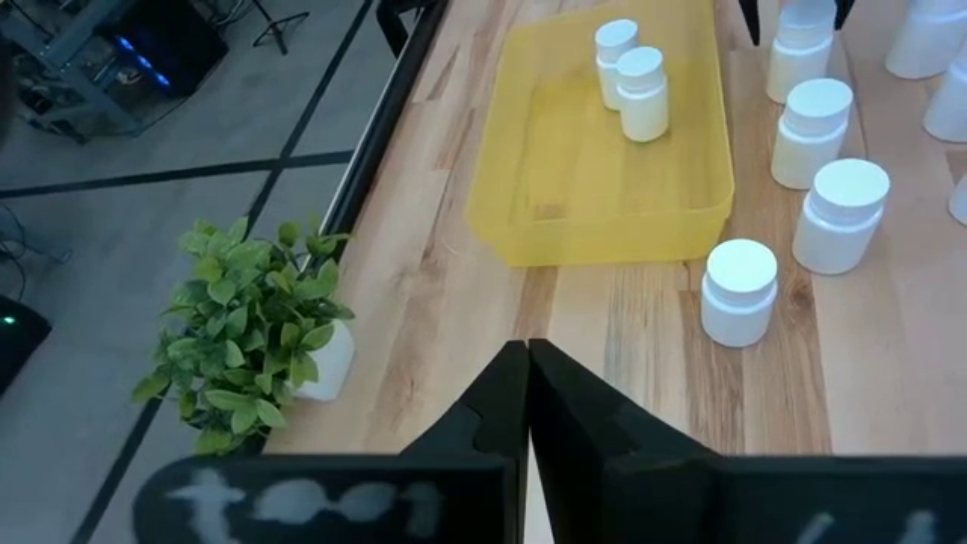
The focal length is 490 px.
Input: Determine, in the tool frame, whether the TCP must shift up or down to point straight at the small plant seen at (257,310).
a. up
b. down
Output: b
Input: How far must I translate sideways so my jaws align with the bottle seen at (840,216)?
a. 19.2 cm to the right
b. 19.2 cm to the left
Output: a
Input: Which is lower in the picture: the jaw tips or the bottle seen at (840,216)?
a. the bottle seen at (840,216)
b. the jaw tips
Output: b
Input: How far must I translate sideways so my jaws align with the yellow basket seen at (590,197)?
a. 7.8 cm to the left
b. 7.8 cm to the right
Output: b
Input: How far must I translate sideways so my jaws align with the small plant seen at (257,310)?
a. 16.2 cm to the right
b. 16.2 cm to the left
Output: b
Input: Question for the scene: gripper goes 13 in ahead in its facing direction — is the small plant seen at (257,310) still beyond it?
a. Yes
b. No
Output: b
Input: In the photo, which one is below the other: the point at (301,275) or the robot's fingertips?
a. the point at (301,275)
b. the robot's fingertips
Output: b
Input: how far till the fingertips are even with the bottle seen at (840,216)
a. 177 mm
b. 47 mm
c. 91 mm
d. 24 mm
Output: a
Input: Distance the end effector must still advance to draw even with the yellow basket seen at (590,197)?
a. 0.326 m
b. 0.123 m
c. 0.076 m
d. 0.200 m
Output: a
